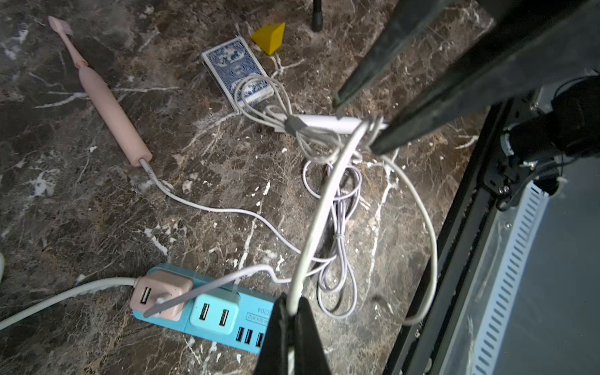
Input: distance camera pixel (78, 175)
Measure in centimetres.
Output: 25.9 cm, roughly.
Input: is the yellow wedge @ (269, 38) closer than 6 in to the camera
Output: no
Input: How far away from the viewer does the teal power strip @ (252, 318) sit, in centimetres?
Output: It's about 25.0 cm away.
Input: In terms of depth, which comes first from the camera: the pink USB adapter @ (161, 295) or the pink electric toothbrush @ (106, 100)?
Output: The nearer one is the pink USB adapter.
